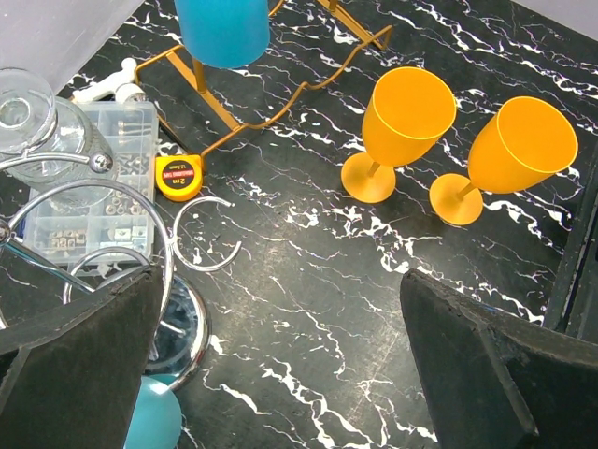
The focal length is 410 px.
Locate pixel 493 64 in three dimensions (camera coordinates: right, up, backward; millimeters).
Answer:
(307, 253, -644)

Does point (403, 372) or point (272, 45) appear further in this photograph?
point (272, 45)

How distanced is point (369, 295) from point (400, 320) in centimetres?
4.7

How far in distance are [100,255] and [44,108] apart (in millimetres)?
215

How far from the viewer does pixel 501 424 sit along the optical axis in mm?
82

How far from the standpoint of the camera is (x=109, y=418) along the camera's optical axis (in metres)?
0.104

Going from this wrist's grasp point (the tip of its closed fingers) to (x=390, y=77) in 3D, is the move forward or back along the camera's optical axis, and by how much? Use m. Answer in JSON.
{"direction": "forward", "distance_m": 0.256}

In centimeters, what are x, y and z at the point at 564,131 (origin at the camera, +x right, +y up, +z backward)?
(26.7, 9.3, -41.1)

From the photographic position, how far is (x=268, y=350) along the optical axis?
1.510 feet

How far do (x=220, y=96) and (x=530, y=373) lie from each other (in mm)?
554

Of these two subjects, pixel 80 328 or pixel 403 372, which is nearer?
pixel 80 328

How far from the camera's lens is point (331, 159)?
0.552 m

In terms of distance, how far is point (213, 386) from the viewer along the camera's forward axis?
44.0cm

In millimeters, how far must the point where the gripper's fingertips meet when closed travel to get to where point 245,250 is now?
352

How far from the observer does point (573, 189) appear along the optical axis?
0.585m

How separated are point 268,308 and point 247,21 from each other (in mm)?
303

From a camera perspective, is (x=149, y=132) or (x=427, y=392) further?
(x=149, y=132)

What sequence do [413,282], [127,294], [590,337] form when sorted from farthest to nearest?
[590,337] > [413,282] > [127,294]

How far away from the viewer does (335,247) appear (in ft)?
1.679

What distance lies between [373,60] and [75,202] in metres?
0.476

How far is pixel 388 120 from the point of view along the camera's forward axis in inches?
17.55

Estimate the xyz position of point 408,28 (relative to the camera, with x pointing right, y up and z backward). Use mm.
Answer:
(175, 312, -649)

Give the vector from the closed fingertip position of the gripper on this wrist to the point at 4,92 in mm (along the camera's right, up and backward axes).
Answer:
(-174, 101, -92)

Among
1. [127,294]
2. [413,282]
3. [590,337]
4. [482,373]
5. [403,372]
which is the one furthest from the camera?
[590,337]

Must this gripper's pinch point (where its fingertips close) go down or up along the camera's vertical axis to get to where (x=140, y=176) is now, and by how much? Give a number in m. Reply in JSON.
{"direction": "up", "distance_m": 0.075}

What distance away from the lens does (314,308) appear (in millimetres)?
483

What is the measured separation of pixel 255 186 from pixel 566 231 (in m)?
0.429
